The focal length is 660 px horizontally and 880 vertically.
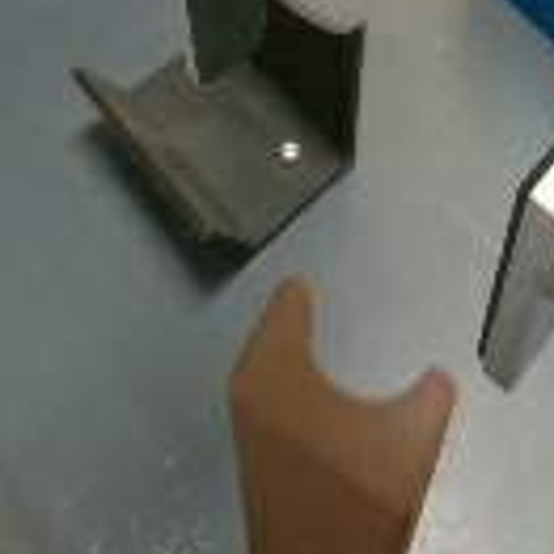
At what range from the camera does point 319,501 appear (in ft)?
0.512

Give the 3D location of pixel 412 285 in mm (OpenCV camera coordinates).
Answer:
(72, 3, 347)

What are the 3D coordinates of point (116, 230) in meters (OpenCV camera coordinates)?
(-0.087, -0.019, 0.368)

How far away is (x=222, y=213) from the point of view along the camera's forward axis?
355 millimetres

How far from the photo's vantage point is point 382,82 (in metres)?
0.418

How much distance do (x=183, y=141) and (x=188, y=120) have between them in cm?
1.3

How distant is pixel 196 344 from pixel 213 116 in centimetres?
11.6

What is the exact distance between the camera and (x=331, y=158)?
1.246 feet

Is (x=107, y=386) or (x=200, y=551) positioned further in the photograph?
(x=107, y=386)

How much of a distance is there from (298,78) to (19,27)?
0.196 meters

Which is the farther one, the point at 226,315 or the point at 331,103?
the point at 331,103

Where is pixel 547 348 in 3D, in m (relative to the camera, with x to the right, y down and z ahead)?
(0.138, 0.028, 0.327)

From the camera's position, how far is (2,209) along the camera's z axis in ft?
1.237

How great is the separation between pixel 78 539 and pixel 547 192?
0.242 metres

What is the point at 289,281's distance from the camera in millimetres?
163

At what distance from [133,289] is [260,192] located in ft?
0.261

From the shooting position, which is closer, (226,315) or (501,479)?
(501,479)

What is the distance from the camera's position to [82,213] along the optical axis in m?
0.374

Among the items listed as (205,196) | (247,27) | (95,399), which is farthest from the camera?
(205,196)

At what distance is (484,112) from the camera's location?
1.328ft

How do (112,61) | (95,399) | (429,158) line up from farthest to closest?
(112,61), (429,158), (95,399)

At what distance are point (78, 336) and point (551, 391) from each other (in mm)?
237

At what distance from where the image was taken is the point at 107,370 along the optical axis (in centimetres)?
32.9
